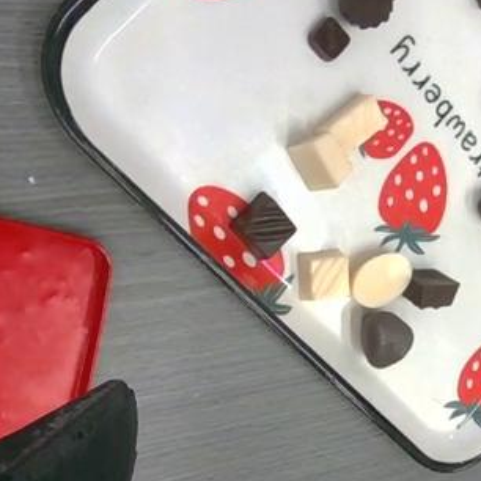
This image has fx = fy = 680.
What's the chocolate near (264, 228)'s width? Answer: 1.0 in
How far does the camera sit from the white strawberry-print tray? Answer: 13.1 in
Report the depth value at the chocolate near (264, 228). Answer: 13.8 in
